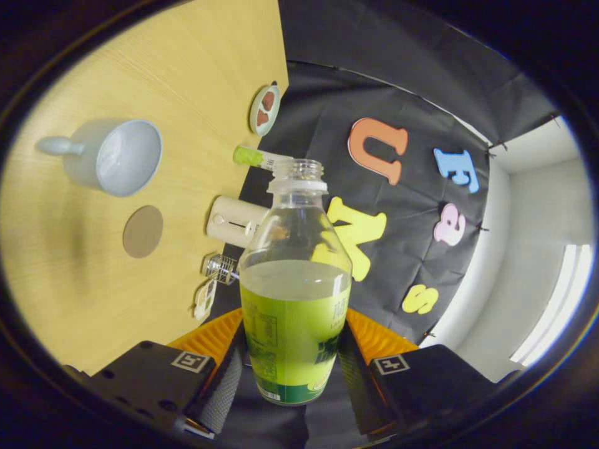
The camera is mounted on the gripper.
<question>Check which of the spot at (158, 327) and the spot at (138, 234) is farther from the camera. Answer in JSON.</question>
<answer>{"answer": "spot at (158, 327)"}</answer>
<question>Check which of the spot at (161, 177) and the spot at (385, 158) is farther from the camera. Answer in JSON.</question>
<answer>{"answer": "spot at (385, 158)"}</answer>
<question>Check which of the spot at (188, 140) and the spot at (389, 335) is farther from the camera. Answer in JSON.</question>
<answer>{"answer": "spot at (188, 140)"}</answer>
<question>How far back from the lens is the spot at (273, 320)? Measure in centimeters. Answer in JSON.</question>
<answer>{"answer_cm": 8.4}</answer>
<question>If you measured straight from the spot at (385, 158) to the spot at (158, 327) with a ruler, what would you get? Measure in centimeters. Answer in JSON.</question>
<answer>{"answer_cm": 113.5}</answer>
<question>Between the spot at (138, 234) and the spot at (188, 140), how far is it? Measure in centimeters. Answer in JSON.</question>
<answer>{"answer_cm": 25.2}</answer>
